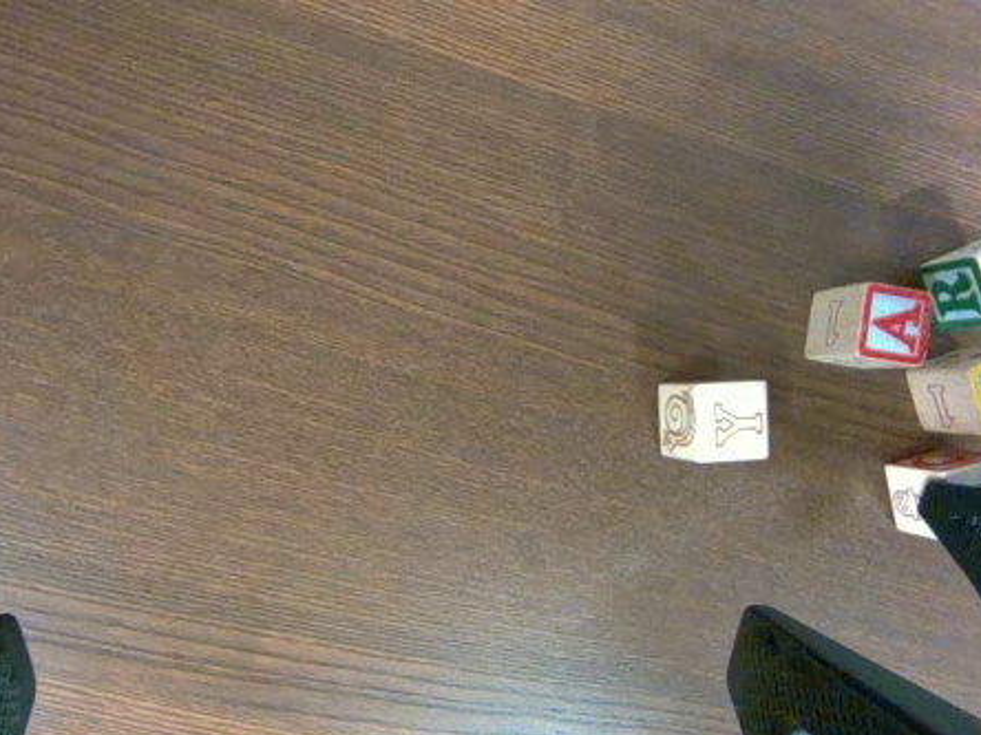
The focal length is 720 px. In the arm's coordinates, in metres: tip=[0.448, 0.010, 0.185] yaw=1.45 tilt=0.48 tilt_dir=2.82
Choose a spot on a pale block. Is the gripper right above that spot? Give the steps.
Pale block: pixel (975, 389)
Where the gripper would land: (331, 489)
Offset right in the picture ≈ 0.256 m
Offset up in the picture ≈ 0.043 m
Picture right, in the arm's axes = (cos(yaw), sin(yaw)) = (cos(1.45), sin(1.45)) = (0.121, 0.993)
Picture up, in the arm's axes = (-sin(yaw), cos(yaw)) = (-0.993, 0.121)
Move = offset right × picture right + offset up × picture up = 0.256 × (0.121, 0.993) + 0.043 × (-0.993, 0.121) = (-0.012, 0.259) m
Target = tip + move = (0.448, 0.010) + (-0.012, 0.259) = (0.436, 0.269) m
Length of the move = √((-0.012)² + 0.259²) = 0.259 m
Lined up (within 0.02 m)? 0.259 ≥ 0.02, so no
